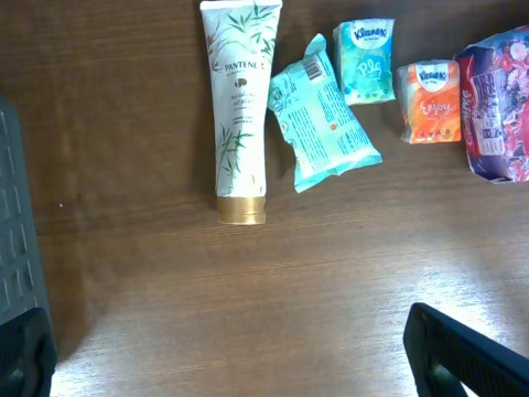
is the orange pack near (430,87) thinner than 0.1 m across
Yep
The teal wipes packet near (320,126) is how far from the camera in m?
0.327 m
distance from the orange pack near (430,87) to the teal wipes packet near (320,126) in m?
0.112 m
